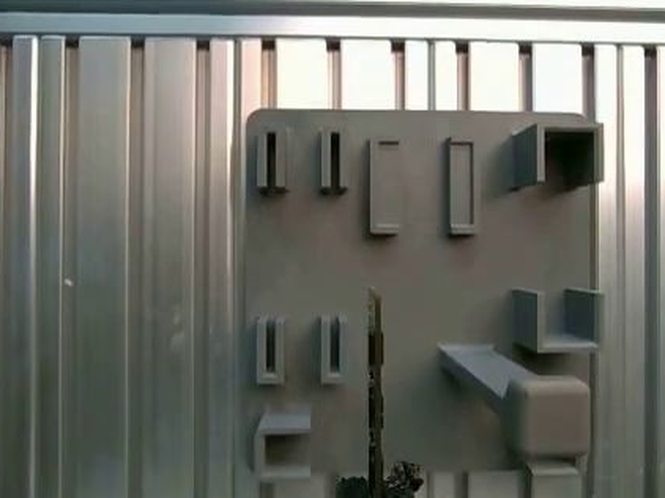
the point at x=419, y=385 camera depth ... 37.5 cm
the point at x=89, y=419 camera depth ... 37.3 cm
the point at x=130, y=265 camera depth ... 37.4 cm
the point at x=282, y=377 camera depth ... 34.8 cm
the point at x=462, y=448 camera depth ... 37.7 cm
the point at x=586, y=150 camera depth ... 35.0 cm
